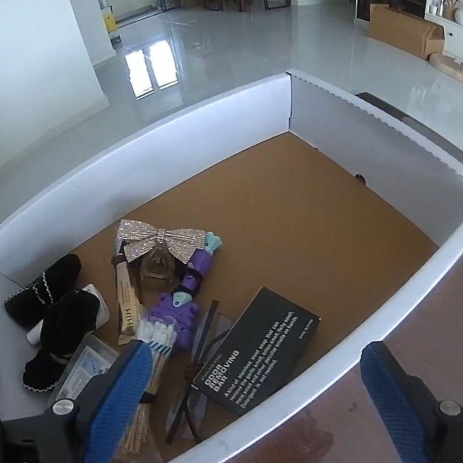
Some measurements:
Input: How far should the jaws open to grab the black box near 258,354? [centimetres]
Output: Approximately 5.9 centimetres.
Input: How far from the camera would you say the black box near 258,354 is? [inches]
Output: Somewhere near 9.2 inches.
